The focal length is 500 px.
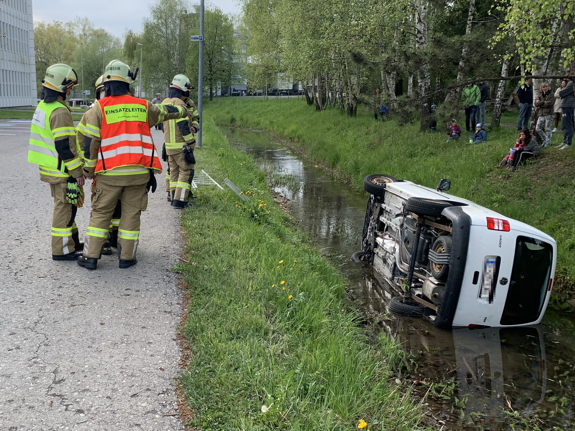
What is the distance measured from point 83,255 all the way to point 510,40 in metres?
8.88

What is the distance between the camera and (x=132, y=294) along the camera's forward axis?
5004 millimetres

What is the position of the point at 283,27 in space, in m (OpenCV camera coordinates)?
(-0.26, -11.39, 30.31)

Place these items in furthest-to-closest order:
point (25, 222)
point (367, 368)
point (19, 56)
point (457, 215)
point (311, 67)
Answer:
point (19, 56) > point (311, 67) > point (25, 222) > point (457, 215) > point (367, 368)

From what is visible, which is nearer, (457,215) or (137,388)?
(137,388)

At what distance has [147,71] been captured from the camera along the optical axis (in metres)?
62.9

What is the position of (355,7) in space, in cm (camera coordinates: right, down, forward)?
(276, -849, 2036)

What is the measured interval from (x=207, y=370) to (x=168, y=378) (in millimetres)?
276

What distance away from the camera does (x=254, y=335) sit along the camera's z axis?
4289 millimetres

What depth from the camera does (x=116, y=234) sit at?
6.29 metres

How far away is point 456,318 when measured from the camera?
568cm

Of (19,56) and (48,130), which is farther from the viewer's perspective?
(19,56)

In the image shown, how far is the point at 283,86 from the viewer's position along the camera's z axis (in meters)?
48.1

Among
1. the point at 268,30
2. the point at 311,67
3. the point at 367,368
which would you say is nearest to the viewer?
the point at 367,368

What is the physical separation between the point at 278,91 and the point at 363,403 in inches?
2308

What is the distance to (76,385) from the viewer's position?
3.39 m

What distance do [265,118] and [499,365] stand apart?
34.1m

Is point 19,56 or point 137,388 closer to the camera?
point 137,388

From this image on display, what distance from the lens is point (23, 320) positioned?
425 centimetres

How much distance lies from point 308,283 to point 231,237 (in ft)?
5.46

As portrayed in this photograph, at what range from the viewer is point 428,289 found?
5844 millimetres

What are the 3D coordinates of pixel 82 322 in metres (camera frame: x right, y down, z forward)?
(-1.76, 0.92, 4.29)

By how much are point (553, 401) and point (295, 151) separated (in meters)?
20.8
